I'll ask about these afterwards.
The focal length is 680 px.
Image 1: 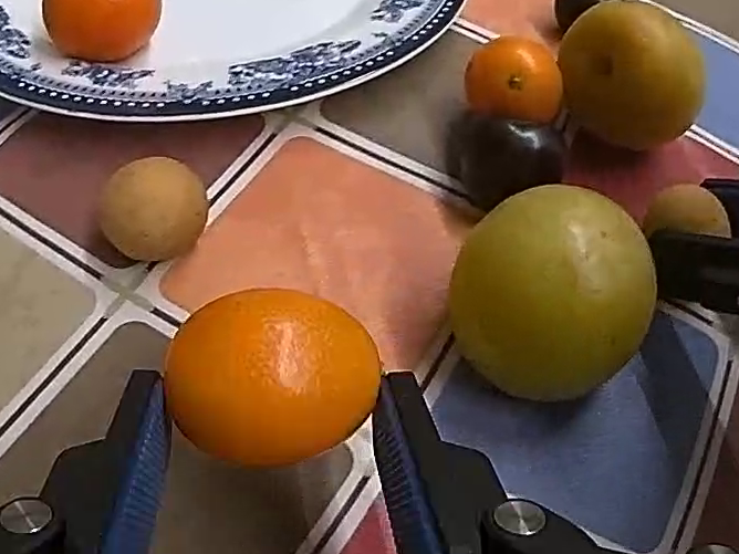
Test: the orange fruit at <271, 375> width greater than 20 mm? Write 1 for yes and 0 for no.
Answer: 1
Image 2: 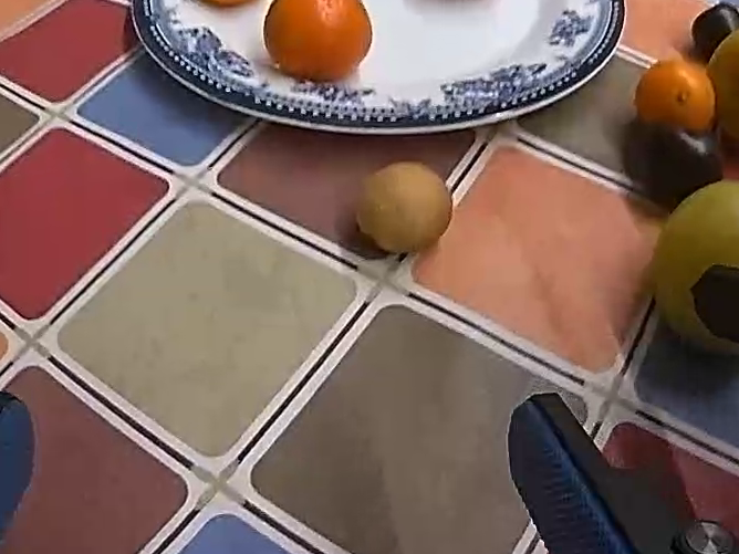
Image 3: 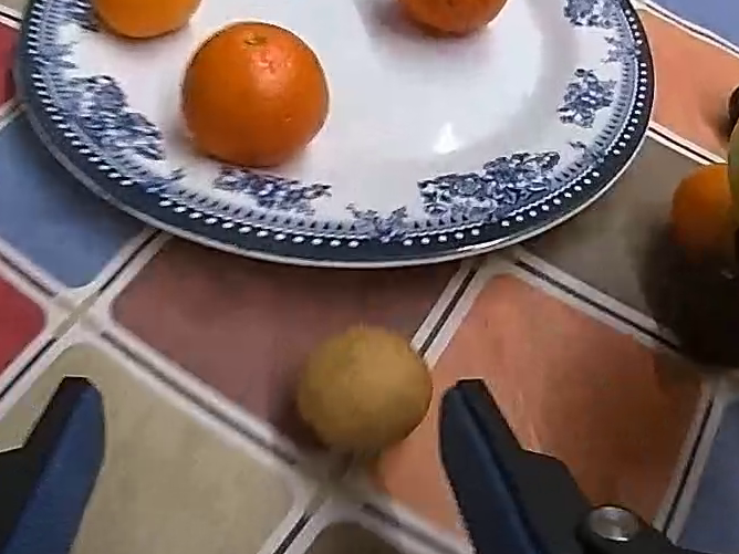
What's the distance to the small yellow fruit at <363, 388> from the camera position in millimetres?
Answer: 131
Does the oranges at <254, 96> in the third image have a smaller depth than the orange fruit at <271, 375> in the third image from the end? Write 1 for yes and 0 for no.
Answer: 0
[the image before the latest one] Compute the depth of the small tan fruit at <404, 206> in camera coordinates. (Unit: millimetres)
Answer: 189
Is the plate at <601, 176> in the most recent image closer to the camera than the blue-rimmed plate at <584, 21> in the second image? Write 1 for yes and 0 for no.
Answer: 1
